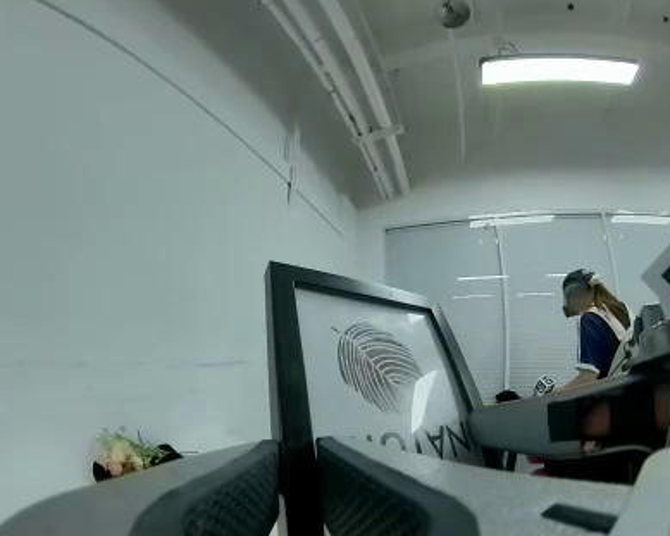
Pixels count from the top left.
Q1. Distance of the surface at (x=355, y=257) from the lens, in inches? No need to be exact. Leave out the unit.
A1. 109

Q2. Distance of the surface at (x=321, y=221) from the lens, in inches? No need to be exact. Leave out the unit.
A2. 81

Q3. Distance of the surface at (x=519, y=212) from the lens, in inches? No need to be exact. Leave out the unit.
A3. 92

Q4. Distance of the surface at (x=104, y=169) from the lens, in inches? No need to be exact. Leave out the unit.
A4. 24

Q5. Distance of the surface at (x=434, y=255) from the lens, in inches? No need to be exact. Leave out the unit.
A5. 101

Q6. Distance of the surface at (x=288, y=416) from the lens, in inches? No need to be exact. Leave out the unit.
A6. 4

